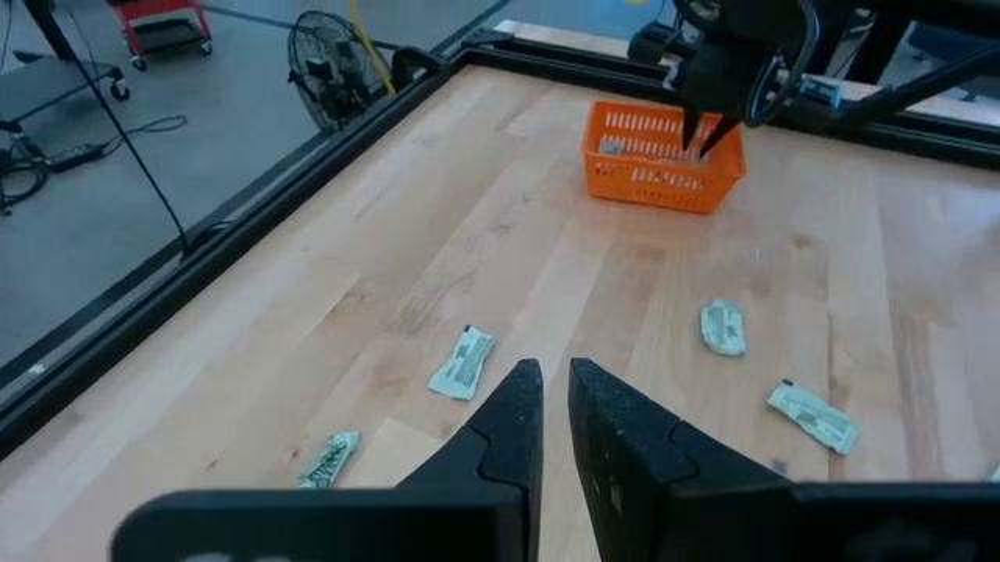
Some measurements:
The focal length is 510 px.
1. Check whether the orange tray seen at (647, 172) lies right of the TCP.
yep
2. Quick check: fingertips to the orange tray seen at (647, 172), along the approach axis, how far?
Moving straight along its axis, the tool tip reaches the level of the orange tray seen at (647, 172) after 380 mm.
